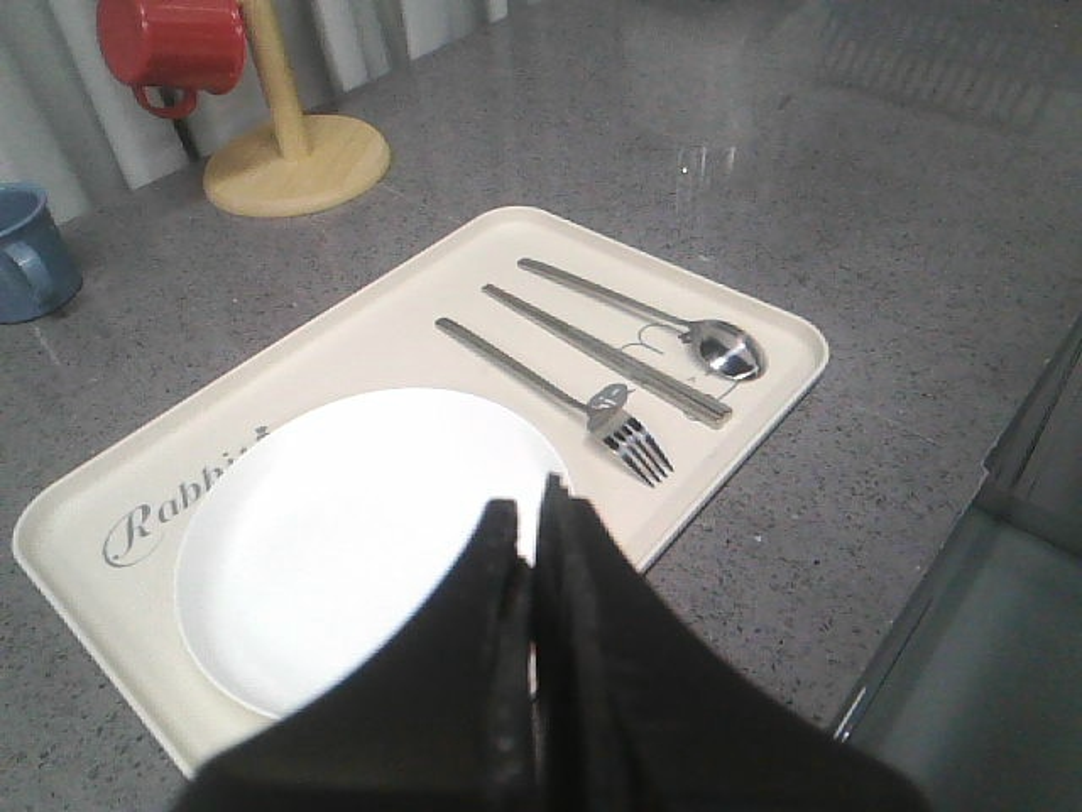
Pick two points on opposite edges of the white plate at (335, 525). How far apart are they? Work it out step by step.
Physical size ≈ 18.1 cm
Edge pixels: (183, 637), (520, 418)
Size in the image = √((520 − 183)² + (637 − 418)²) = 402 px
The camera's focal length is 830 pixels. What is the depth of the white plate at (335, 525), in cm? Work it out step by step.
Depth = focal length × physical size / size in the image = 830 × 18.1 / 402 = 37.4 cm
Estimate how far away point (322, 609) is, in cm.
37.1
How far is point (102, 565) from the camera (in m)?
0.401
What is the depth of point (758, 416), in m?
0.444
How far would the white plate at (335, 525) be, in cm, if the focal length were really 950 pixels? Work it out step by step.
Depth = focal length × physical size / size in the image = 950 × 18.1 / 402 = 42.8 cm
